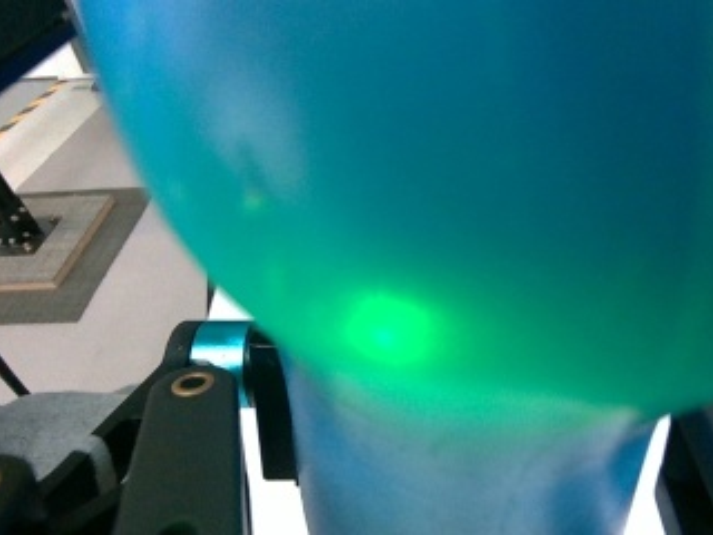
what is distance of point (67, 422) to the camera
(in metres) Approximately 0.339 m
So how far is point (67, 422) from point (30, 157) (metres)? Approximately 1.927 m
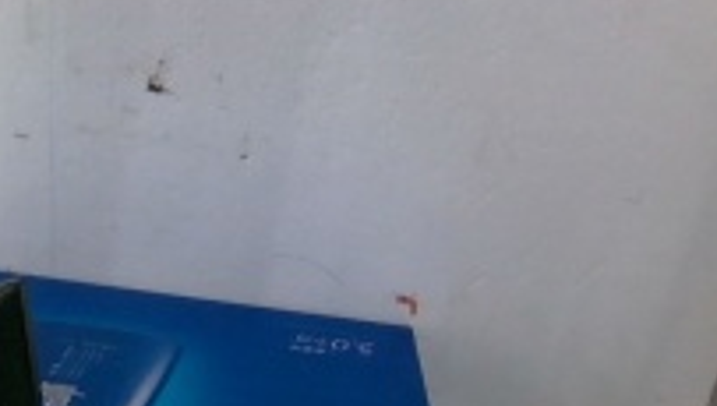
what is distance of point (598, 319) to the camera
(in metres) Approximately 0.334 m
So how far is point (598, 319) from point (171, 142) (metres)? Approximately 0.196 m
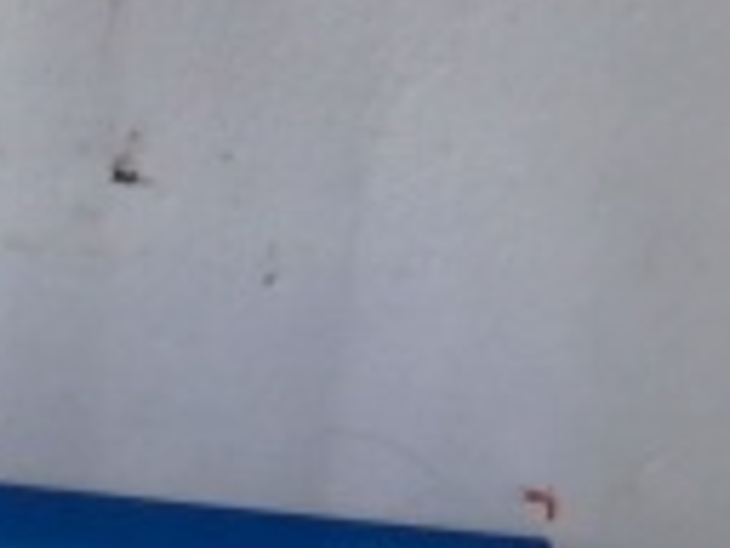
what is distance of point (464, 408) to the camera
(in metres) Approximately 0.321 m
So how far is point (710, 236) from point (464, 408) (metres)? Approximately 0.075 m
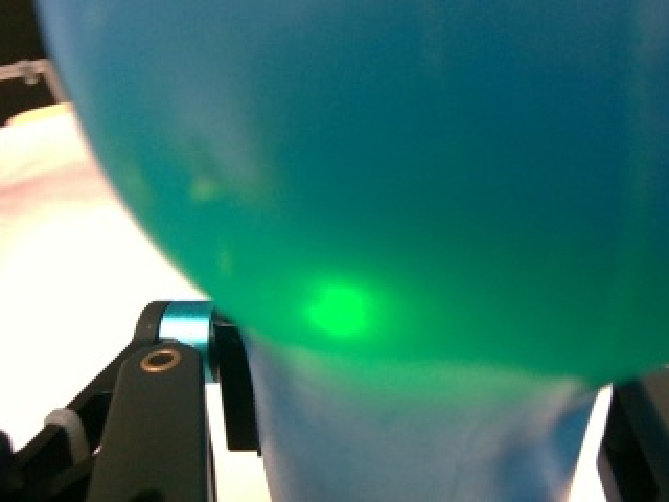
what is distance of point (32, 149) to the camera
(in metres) Approximately 0.418 m
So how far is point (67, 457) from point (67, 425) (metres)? Approximately 0.004 m
